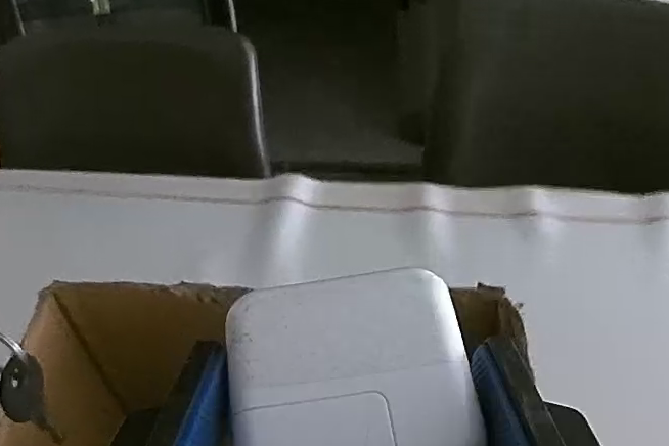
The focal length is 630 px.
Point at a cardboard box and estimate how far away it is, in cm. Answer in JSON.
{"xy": [110, 345], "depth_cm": 32.0}
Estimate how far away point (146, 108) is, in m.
0.644
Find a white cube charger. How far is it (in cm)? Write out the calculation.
Pixel: (349, 376)
Endpoints: (233, 417), (471, 381)
Apparent size = sqrt((471 - 233)^2 + (417 - 381)^2) = 241 px
Physical size: about 4.2 cm
Distance from the camera = focal length * physical size / apparent size = 630 * 4.2 / 241 = 11.0 cm
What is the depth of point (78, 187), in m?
0.620
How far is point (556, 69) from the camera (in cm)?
68.3
